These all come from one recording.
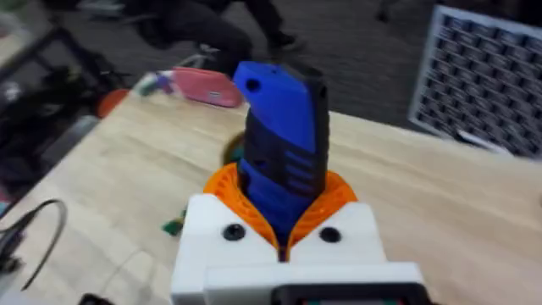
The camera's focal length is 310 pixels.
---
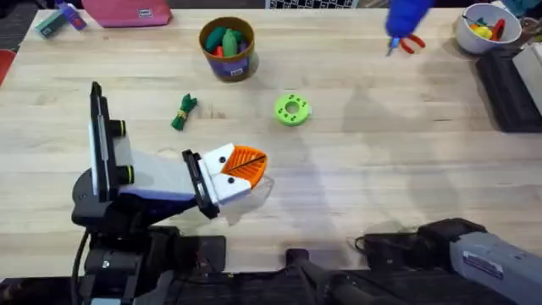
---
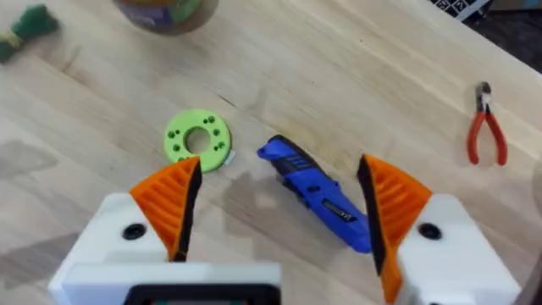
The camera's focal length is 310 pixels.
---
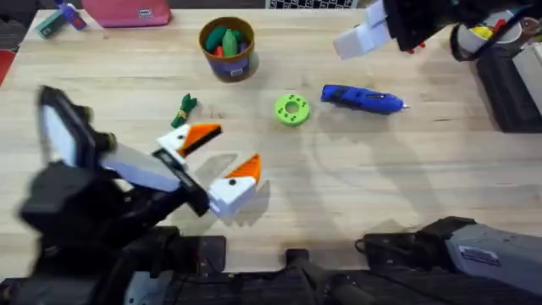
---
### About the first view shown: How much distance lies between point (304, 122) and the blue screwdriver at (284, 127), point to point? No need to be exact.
0.01 m

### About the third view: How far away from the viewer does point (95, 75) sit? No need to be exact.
0.44 m

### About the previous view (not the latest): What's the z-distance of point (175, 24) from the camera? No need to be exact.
0.44 m

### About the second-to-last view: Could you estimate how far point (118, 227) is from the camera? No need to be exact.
0.15 m

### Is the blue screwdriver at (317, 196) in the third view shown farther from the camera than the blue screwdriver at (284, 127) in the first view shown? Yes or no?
Yes

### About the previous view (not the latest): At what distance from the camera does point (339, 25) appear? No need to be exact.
0.49 m

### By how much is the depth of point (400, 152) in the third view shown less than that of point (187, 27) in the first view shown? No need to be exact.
1.14 m

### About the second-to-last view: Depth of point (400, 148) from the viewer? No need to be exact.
0.48 m

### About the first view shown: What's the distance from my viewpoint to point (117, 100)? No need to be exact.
1.19 m

